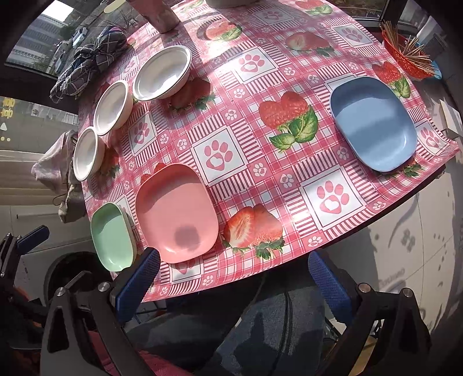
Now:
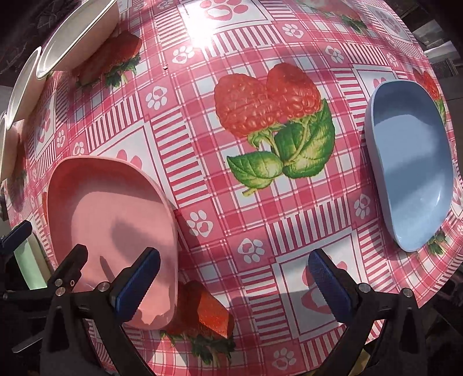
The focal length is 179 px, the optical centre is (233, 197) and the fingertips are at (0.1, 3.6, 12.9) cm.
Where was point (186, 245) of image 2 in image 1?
[253, 182]
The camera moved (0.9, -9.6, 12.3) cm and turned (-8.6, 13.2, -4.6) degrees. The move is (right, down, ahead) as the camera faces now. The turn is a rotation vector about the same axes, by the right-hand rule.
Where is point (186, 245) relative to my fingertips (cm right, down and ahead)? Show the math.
Match in image 1: (253, 182)
Lens distortion: small
Corrected for the turn = (253, 182) rotated by (8.6, -13.2, 4.6) degrees = (214, 154)
Parallax in y = 154 - 245 = -91 px
Pixels from centre = 154 - 197 = -43 px
Depth = (focal length * move down - pixels from centre * move ahead) / parallax = (179 * (-9.6) - (-43) * 12.3) / (-91) = (-1718.4 - (-528.9)) / (-91) = -1189.5 / (-91) = 13.1 cm
Right of the camera ~ -3.6 cm
Down from the camera ~ 3.7 cm
From the fingertips = (right, down, depth) - fingertips = (-3.6, 3.7, 13.1) - (0.1, 3.6, 12.9) = (-3.7, 0.1, 0.2) cm
Between the fingers? maybe
